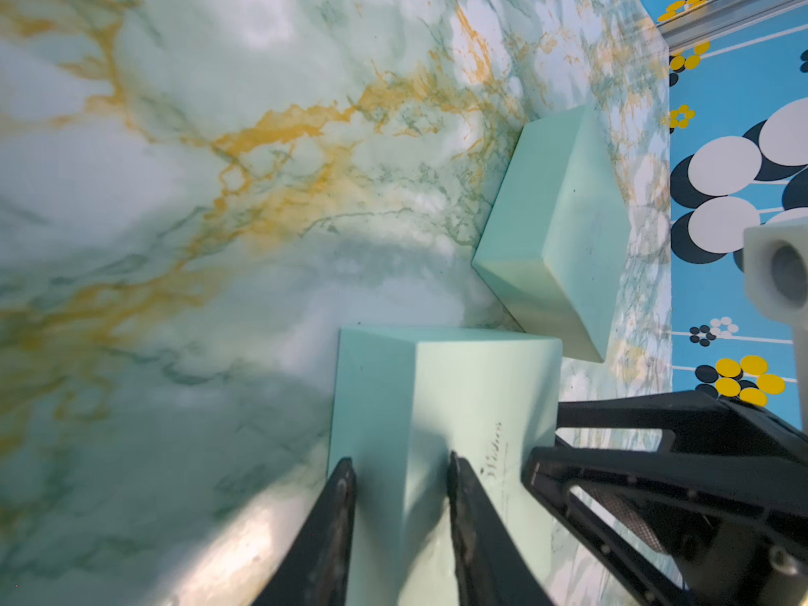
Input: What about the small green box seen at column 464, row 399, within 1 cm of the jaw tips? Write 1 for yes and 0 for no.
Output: 0
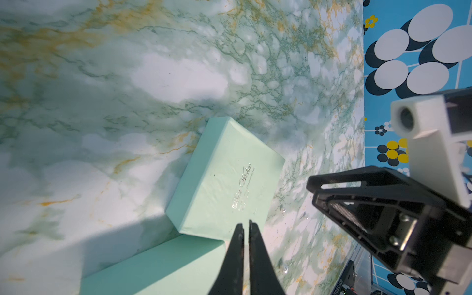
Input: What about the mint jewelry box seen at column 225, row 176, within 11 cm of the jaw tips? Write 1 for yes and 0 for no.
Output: 1
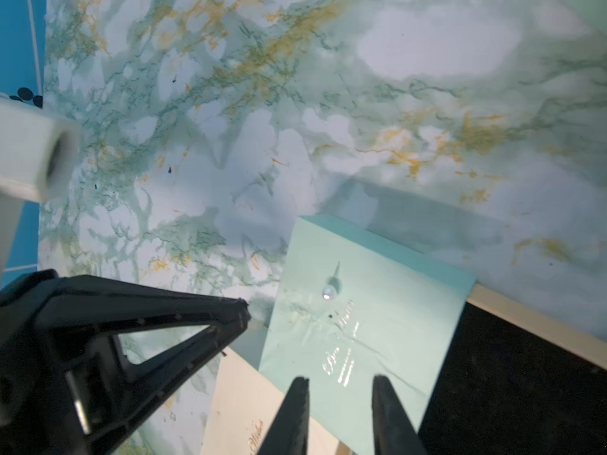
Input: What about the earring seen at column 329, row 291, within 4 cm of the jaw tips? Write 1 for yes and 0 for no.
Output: 0
